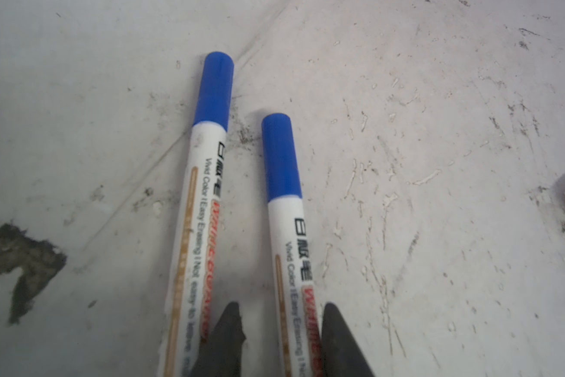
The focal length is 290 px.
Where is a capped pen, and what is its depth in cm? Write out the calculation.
Location: (287, 241)
Endpoints: (274, 268), (311, 264)
Apparent size = √((311 − 274)² + (268 − 264)²) = 37 px
Physical size ≈ 1.3 cm
Depth = focal length × physical size ÷ apparent size = 290 × 1.3 ÷ 37 = 10.2 cm
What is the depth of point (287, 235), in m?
0.103
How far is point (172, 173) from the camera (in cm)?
11.4
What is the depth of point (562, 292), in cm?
14.0
